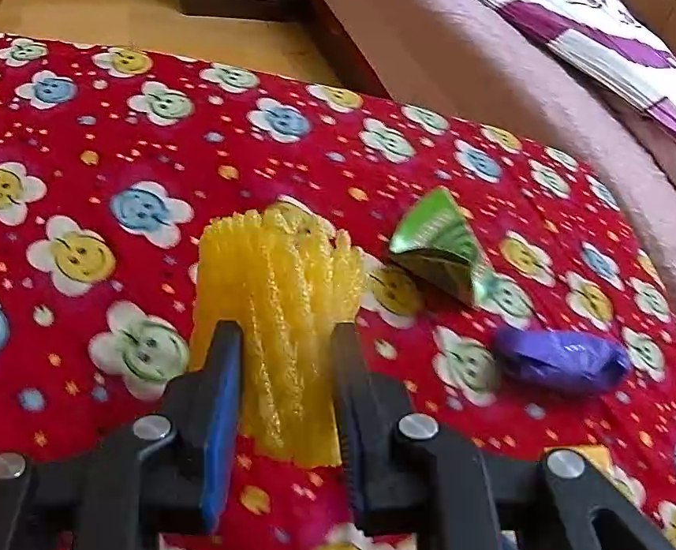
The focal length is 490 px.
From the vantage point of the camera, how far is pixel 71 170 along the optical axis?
0.21 metres

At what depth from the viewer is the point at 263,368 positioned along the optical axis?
110mm

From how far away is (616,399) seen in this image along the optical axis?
9.35 inches

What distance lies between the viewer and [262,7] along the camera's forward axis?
1.49 m

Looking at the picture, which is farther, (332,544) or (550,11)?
(550,11)

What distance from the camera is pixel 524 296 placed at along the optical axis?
0.869 feet

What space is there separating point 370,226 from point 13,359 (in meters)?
0.18

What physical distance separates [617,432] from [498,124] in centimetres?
76.9

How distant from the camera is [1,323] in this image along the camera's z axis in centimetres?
15.5

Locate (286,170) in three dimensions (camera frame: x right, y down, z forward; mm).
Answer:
(-28, -57, 261)

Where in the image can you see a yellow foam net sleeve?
[279,298]

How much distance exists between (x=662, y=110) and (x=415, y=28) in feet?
1.97

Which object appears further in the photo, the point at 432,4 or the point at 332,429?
the point at 432,4

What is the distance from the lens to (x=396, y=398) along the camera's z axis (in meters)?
0.09

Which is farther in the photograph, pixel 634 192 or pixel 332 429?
pixel 634 192

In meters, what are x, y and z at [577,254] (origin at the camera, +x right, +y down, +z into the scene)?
(0.166, -0.010, 0.308)

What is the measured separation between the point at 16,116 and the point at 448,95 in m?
0.93

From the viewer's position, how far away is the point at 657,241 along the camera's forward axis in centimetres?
64.1
